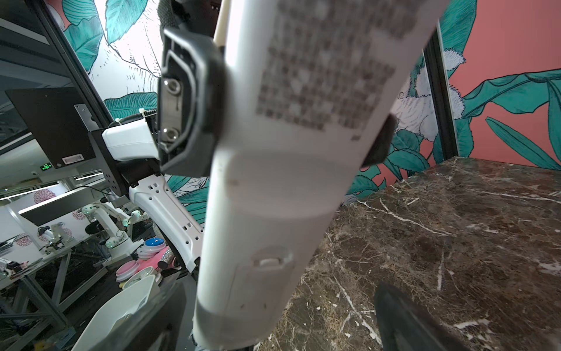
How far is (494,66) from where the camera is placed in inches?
19.58

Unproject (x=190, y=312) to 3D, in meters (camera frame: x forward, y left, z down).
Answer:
(0.494, 0.222, 0.308)

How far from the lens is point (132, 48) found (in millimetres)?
581

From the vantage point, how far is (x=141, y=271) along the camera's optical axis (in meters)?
0.720

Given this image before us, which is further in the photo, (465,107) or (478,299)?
(465,107)

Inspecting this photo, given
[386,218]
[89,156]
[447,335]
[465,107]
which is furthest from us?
[89,156]

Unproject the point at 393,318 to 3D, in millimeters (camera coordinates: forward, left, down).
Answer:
(78, -46, 51)

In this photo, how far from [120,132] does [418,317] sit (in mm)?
379

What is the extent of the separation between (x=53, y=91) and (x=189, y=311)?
2.477 feet

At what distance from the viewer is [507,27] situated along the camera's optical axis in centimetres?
45.0

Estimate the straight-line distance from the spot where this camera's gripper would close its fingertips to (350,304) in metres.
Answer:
0.323

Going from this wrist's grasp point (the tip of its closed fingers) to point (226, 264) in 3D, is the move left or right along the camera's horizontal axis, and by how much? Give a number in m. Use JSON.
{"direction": "left", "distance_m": 0.019}

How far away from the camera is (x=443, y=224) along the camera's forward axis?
0.421 meters

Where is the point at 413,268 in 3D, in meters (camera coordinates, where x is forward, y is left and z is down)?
(0.359, -0.247, 0.149)

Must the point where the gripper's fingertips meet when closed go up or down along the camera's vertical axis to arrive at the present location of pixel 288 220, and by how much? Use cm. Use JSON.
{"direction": "up", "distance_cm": 3.8}

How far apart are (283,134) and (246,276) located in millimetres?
56

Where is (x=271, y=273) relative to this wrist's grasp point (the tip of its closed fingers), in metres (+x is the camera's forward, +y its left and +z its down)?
(-0.013, 0.002, -0.015)

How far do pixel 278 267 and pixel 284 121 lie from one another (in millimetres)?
56

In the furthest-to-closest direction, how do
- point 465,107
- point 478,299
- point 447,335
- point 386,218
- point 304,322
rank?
point 465,107, point 386,218, point 304,322, point 478,299, point 447,335

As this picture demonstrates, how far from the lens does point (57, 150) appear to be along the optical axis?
61.8cm

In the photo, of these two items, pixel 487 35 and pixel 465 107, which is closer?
pixel 487 35

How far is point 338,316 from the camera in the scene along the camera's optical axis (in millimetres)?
338

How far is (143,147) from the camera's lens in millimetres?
276

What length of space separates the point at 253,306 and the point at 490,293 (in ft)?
1.231

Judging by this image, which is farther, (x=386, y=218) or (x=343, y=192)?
(x=386, y=218)

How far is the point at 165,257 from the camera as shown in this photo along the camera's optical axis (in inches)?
29.12

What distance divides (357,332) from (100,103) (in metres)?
0.867
